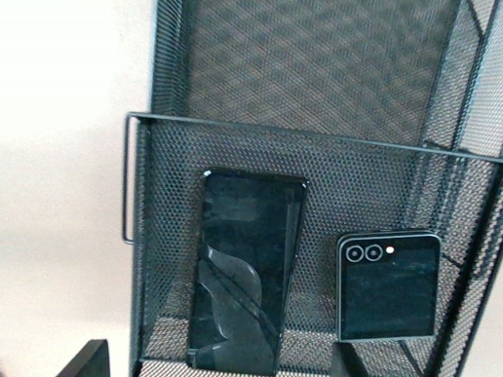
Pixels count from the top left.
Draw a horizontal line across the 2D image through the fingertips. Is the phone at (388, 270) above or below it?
Above.

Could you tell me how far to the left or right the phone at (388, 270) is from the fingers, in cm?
Right by 11.2cm.

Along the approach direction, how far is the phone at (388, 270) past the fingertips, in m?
0.107m.

